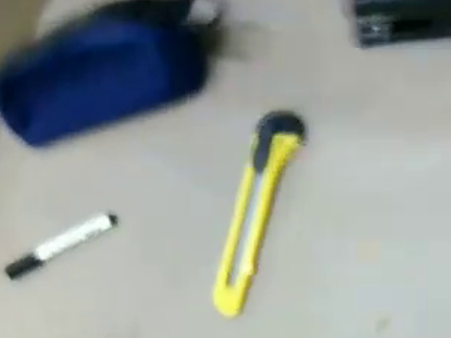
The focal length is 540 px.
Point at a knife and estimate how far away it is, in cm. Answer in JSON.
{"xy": [254, 214], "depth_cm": 38.3}
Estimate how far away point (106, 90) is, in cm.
42.5
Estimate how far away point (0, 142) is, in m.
0.539
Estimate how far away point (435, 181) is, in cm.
33.4
